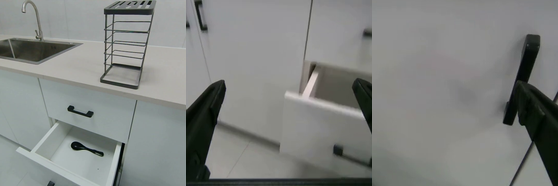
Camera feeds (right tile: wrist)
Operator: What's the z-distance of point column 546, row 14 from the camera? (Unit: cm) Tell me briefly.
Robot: Point column 546, row 14 sits 17.8 cm from the camera.
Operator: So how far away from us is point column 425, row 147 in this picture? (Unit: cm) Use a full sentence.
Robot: In camera coordinates, point column 425, row 147 has a depth of 34.5 cm.
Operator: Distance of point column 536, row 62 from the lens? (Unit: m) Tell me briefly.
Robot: Point column 536, row 62 sits 0.204 m from the camera.
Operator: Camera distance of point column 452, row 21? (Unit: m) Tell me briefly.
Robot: Point column 452, row 21 sits 0.202 m from the camera.
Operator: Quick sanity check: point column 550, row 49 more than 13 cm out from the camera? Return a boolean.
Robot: true
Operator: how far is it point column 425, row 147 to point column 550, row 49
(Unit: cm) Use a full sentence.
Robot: A straight line from point column 425, row 147 to point column 550, row 49 would be 24.7 cm long.
